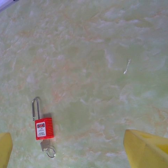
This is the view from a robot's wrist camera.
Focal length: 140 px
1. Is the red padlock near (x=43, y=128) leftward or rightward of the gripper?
That's left.
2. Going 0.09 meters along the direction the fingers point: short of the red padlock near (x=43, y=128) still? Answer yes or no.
yes
